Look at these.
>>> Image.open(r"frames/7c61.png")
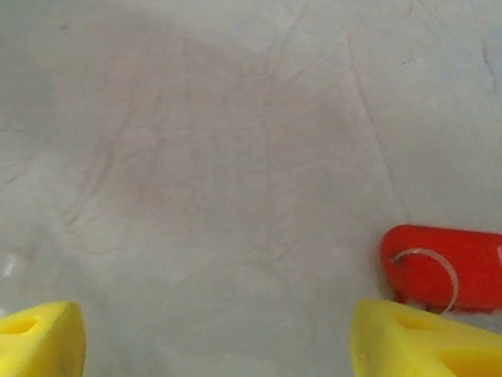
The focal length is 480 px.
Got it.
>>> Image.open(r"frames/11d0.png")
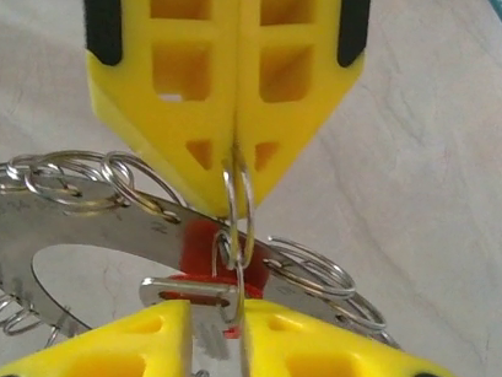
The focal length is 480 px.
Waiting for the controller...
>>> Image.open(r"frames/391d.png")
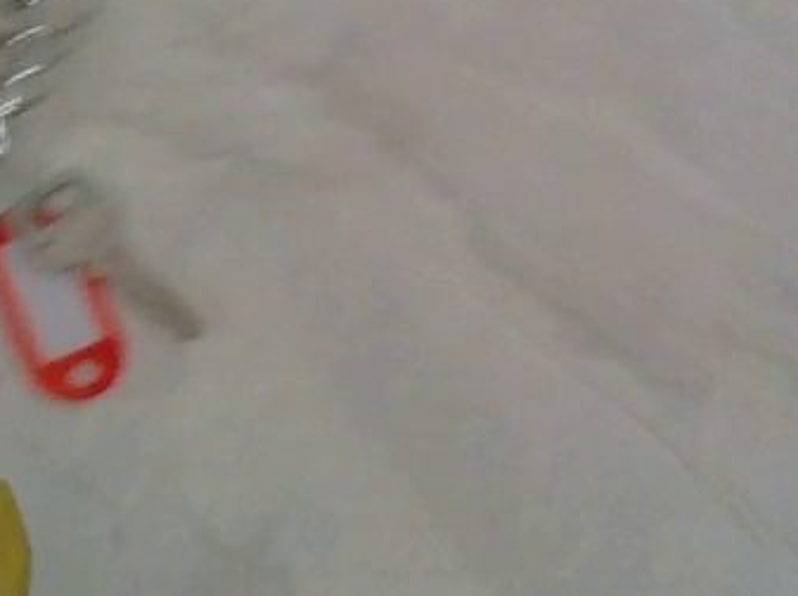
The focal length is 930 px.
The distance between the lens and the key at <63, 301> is 9 in.
